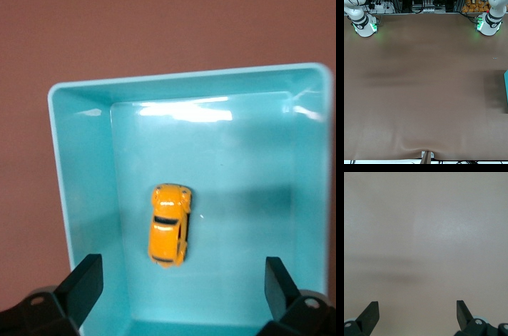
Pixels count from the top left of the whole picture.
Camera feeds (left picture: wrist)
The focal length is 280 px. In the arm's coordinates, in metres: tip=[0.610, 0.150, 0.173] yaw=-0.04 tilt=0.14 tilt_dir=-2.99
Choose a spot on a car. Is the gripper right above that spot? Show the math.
Car: at (169, 223)
Going straight down, the gripper lands at: (214, 200)
Offset right in the image ~ -0.049 m
Offset up in the image ~ -0.020 m
Image right, in the arm's axes = (cos(yaw), sin(yaw)) = (cos(-0.04), sin(-0.04)) = (0.999, -0.040)
Image up, in the arm's axes = (-sin(yaw), cos(yaw)) = (0.040, 0.999)
Move = offset right * image right + offset up * image up = -0.049 * (0.999, -0.040) + (-0.020) * (0.040, 0.999) = (-0.050, -0.018) m
Goal = tip + move = (0.610, 0.150) + (-0.050, -0.018) = (0.560, 0.132) m
Distance to move = sqrt((-0.050)**2 + (-0.018)**2) = 0.053 m
Lined up (within 0.02 m)? 0.053 >= 0.02, so no
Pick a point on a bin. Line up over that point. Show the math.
Bin: at (79, 193)
Going straight down, the gripper lands at: (214, 200)
Offset right in the image ~ -0.130 m
Offset up in the image ~ 0.025 m
Image right, in the arm's axes = (cos(yaw), sin(yaw)) = (cos(-0.04), sin(-0.04)) = (0.999, -0.040)
Image up, in the arm's axes = (-sin(yaw), cos(yaw)) = (0.040, 0.999)
Move = offset right * image right + offset up * image up = -0.130 * (0.999, -0.040) + 0.025 * (0.040, 0.999) = (-0.129, 0.030) m
Goal = tip + move = (0.610, 0.150) + (-0.129, 0.030) = (0.481, 0.180) m
Distance to move = sqrt((-0.129)**2 + 0.030**2) = 0.132 m
Lined up to begin with (within 0.02 m)? 0.132 >= 0.02, so no
